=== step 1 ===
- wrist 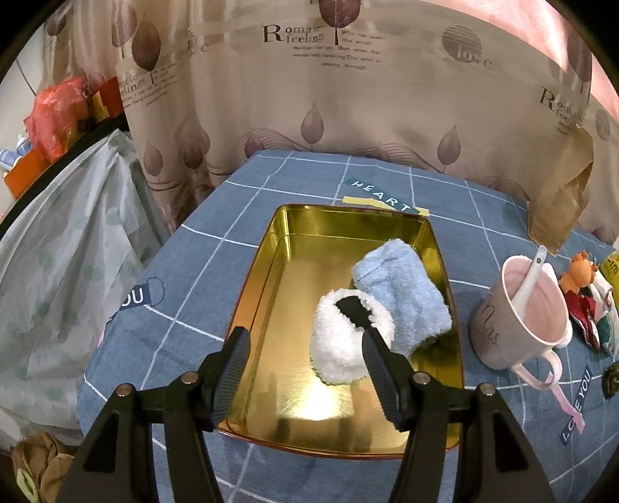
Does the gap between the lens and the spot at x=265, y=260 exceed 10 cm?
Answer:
Yes
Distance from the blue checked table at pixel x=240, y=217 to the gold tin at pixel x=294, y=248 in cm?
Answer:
Looks like 10.6 cm.
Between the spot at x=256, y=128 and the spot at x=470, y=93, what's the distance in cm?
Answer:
About 45.9 cm.
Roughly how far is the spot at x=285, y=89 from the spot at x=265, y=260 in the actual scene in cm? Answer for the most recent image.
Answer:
That's roughly 36.9 cm.
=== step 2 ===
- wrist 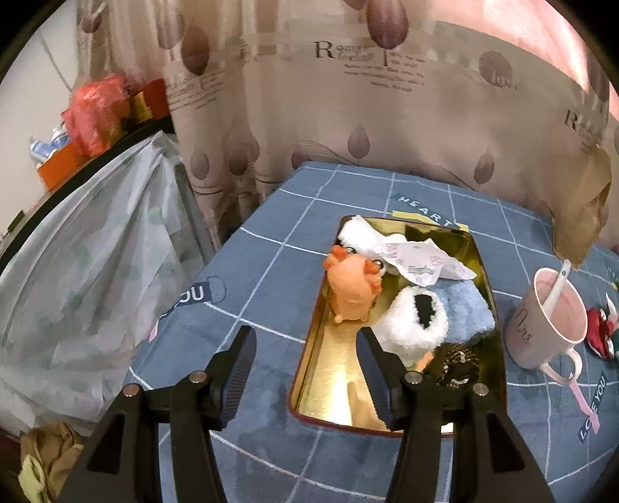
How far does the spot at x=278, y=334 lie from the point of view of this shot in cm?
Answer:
I'd estimate 24.1 cm.
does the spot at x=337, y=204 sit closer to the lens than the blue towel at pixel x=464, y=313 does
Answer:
No
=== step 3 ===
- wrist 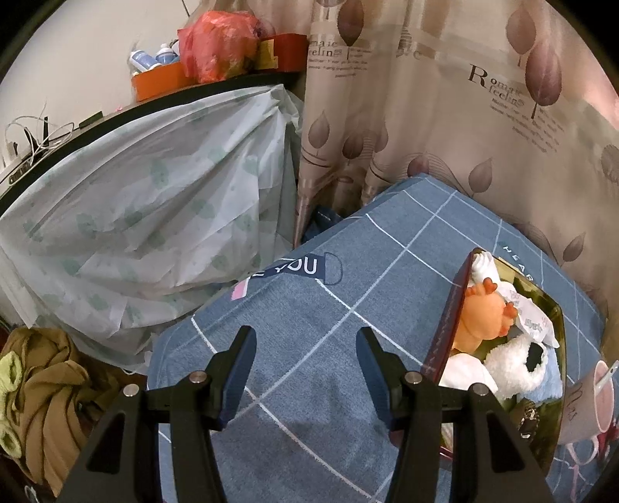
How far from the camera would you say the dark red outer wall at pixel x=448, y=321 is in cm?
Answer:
It's about 18.9 cm away.
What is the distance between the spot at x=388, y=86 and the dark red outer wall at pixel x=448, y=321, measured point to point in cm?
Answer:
About 45.3 cm.
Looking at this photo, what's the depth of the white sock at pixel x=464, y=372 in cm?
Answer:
The white sock at pixel x=464, y=372 sits about 14.8 cm away.
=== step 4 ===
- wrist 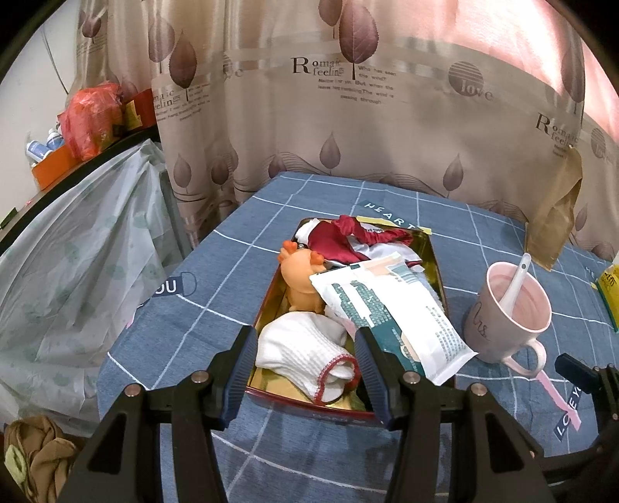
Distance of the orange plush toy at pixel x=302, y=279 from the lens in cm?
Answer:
22.7 cm.
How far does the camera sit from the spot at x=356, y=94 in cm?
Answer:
38.3 cm from the camera.
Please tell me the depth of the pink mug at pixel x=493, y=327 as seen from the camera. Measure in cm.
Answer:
Somewhere near 16.9 cm.
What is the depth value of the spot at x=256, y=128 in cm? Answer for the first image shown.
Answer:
Depth: 46.5 cm.
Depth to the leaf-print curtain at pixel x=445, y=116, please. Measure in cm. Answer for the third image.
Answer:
Depth: 36.1 cm.
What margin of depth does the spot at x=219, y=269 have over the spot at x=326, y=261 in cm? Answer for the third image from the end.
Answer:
My estimate is 8.3 cm.
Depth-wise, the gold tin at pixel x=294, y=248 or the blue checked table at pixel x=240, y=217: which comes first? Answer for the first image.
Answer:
The gold tin is in front.
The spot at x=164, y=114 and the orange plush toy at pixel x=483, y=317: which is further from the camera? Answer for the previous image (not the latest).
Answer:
I think the spot at x=164, y=114.
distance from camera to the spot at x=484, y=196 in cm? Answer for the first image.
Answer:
Maybe 35.7 cm.
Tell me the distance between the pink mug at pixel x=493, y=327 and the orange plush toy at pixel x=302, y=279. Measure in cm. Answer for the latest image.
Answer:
Somewhere around 19.7 cm.
